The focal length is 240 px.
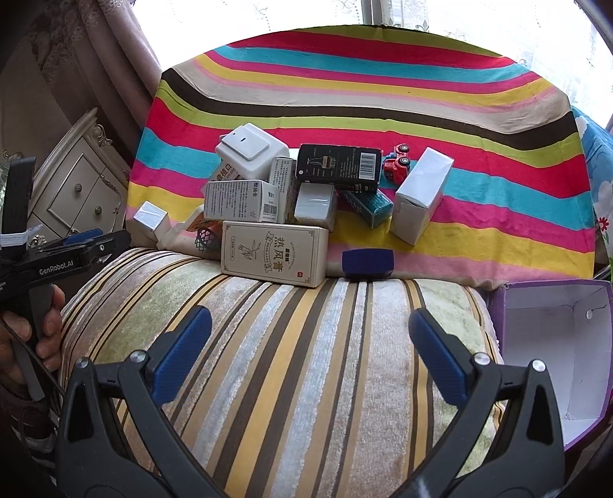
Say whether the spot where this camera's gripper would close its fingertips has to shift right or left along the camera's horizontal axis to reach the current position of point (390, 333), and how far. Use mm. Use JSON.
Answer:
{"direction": "right", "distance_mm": 51}

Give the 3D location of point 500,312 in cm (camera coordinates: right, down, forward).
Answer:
(19.6, 7.7, 17.4)

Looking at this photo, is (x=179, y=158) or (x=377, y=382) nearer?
(x=377, y=382)

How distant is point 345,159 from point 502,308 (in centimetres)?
22.6

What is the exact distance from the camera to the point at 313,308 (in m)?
0.168

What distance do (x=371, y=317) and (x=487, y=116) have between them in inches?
19.60

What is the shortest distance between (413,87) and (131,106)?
0.772 meters

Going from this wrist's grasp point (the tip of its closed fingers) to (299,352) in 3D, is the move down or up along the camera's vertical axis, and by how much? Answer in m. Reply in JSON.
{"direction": "down", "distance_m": 0.034}

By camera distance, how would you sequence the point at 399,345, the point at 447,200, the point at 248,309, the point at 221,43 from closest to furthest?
the point at 399,345
the point at 248,309
the point at 447,200
the point at 221,43

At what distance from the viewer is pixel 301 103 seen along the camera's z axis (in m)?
0.434

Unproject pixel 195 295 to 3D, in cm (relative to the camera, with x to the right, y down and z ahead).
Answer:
(-9.7, 4.9, 17.8)

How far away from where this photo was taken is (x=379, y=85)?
0.447 meters

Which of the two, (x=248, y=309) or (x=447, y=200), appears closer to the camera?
(x=248, y=309)

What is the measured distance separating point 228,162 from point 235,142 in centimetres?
2.6

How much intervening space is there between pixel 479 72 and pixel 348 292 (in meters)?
0.639

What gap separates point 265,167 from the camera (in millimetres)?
252

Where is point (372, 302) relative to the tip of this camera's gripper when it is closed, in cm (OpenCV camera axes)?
(4.6, 1.3, 4.2)

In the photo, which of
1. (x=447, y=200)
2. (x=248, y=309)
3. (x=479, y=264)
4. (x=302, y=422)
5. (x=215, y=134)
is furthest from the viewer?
(x=215, y=134)

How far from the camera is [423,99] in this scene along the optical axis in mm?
401

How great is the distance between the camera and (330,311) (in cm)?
16.3

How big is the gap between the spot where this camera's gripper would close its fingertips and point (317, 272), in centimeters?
6.7

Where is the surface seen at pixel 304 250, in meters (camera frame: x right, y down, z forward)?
(-0.005, 0.010, 0.197)

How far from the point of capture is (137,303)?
164 millimetres

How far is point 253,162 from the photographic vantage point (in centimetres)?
25.2

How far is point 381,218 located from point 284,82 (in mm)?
435

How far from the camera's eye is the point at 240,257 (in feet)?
0.690

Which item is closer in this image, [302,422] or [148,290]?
[302,422]
